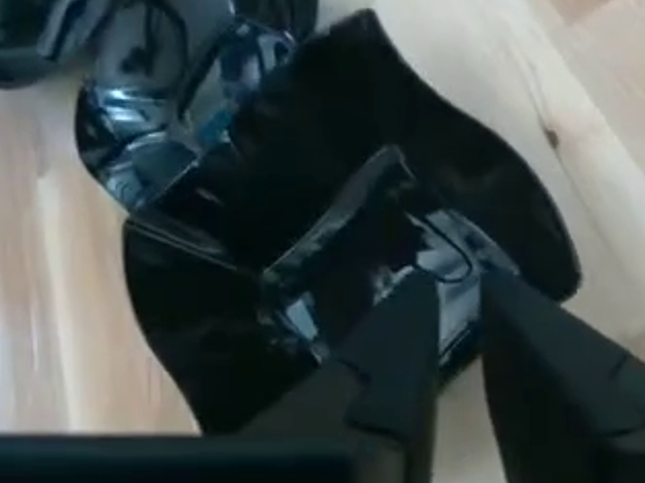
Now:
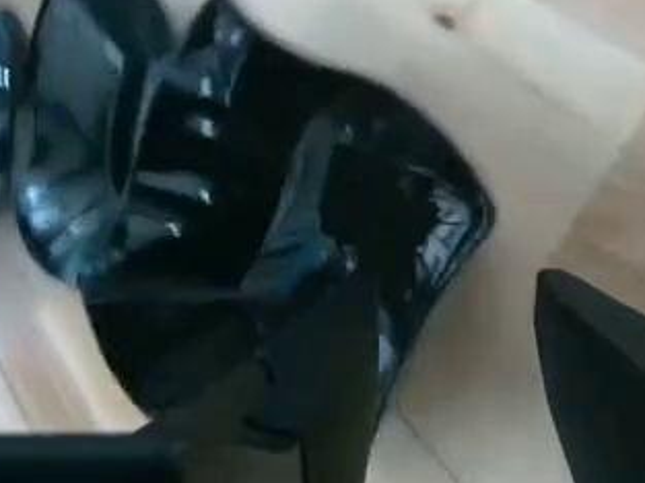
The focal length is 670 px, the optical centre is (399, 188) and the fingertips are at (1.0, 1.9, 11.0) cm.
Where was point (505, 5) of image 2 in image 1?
[610, 153]
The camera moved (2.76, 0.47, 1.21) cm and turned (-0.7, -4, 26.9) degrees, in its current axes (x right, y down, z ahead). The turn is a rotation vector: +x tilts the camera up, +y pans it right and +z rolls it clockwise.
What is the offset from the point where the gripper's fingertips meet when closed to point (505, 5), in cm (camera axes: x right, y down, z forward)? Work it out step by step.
Same point in image 1: (610, 153)
Lens distortion: small
With the camera's turn undone = (610, 153) rotated by (0.7, 4, -26.9) degrees = (619, 39)
Shift in x = 619 - 505 = 114 px
Pixels from centre = 619 - 399 = 220 px
Depth = (focal length * move right - pixels from centre * move ahead) / shift = (670 * 2.76 - 220 * 1.21) / 114 = (1849.2 - 266.2) / 114 = 1583 / 114 = 13.9 cm
Right of the camera = (x - centre x) * depth / focal length = (505 - 399) * 13.9 / 670 = 2.2 cm
Down from the camera = (y - centre y) * depth / focal length = (5 - 188) * 13.9 / 670 = -3.8 cm
Offset = (right, down, depth) - fingertips = (2.2, -3.8, 13.9) - (1.0, 1.9, 11.0) = (1.2, -5.7, 2.9) cm
Between the fingers? no
